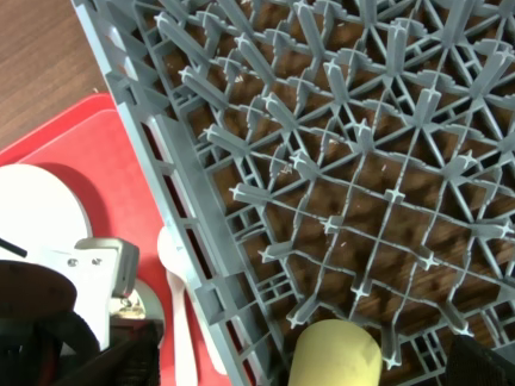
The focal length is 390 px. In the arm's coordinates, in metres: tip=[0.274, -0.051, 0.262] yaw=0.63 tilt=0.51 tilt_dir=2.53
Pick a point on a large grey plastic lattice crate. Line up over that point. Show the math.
Large grey plastic lattice crate: pixel (409, 151)
Spot straight below the gripper: (354, 262)
Gap right in the picture ~ 0.049 m
Gap up in the picture ~ 0.100 m
Picture right, in the arm's axes = (cos(yaw), sin(yaw)) = (cos(0.63), sin(0.63)) = (0.808, 0.589)
Picture up, in the arm's axes = (-sin(yaw), cos(yaw)) = (-0.589, 0.808)
Move = gap right * picture right + gap up * picture up = 0.049 * (0.808, 0.589) + 0.100 * (-0.589, 0.808) = (-0.019, 0.110) m
New position = tip + move = (0.274, -0.051) + (-0.019, 0.110) = (0.255, 0.059) m
Distance to move = sqrt((-0.019)**2 + 0.110**2) = 0.112 m
Lined up to begin with (within 0.02 m)? 0.112 >= 0.02, so no
